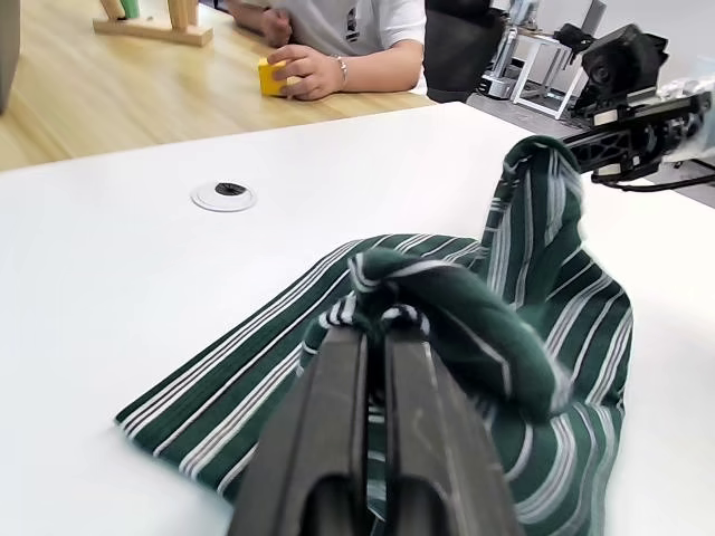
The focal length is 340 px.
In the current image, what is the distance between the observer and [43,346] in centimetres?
18.9

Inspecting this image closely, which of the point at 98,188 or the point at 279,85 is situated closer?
the point at 98,188

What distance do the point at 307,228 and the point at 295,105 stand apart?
344 mm

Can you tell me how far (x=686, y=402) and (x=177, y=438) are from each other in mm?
342

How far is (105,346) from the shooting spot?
19.5 cm

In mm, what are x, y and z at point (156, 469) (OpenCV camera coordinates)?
(-96, 85, 158)

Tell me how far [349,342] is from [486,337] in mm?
41

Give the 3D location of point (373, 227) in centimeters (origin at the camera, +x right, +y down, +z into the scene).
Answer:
(1.1, -6.1, 33.4)

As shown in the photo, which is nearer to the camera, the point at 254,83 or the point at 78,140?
the point at 78,140

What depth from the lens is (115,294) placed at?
0.728 feet

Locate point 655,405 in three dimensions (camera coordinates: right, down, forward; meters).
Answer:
(0.209, 0.084, 0.240)

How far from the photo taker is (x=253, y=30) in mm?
861

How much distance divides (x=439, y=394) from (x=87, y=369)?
205 millimetres

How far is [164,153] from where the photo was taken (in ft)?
1.168

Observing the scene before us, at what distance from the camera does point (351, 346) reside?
76 millimetres

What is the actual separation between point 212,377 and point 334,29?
0.892 meters

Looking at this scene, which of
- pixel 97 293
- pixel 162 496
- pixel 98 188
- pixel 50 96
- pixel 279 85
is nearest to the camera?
pixel 162 496

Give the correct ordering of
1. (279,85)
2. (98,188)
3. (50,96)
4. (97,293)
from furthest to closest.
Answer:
(279,85) > (50,96) > (98,188) > (97,293)

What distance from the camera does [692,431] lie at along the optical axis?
0.232m

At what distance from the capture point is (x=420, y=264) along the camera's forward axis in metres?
0.090

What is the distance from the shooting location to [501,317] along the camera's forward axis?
9.4 cm

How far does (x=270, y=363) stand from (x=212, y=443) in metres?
0.051

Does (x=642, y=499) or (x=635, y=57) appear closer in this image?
(x=642, y=499)
